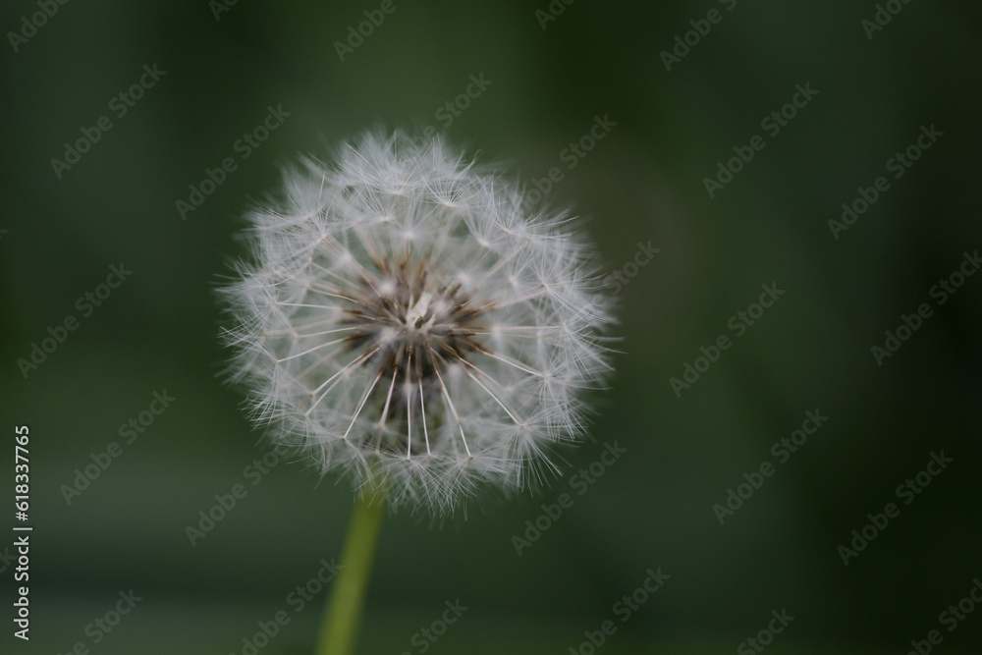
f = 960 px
(1) Quick one: the round fluffy sphere nearer the lens than pixel <108, 477>? Return a boolean.
Solution: true
(2) Estimate how far from the lens pixel <528, 344> is. No need to be exact. Answer in a sentence.
Solution: The distance between the camera and pixel <528, 344> comes out to 11 centimeters.
(3) Can you tell how far pixel <418, 371> is from the camera? No need to be exact. Answer in a sentence.
Solution: The depth of pixel <418, 371> is 10 centimeters.
(4) What distance separates pixel <449, 293> from the camera? No need to be exact. Answer in a sentence.
Solution: Pixel <449, 293> sits 11 centimeters from the camera.
